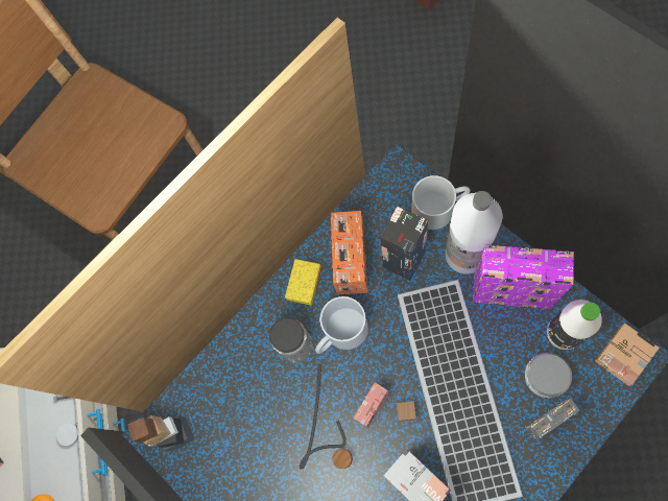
Find out if the bottle located at (574, 325) is farther than 0.8 m from the camera
Answer in JSON.
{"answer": true}

Which sits in front relative to the camera, the spot at (438, 26) or the mug located at (342, 325)? Answer in JSON.
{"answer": "mug located at (342, 325)"}

Quick one: depth of the box located at (415, 479)? Give it in metres. No need to be exact. Answer in JSON.
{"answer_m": 1.2}

Estimate the distance from the camera to the keyboard located at (458, 395). Give it in metres. No need to be exact. Answer in JSON.
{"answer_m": 1.3}

camera to the spot at (476, 474) distance pls
Give it in metres. No need to be exact. Answer in JSON.
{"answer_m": 1.3}

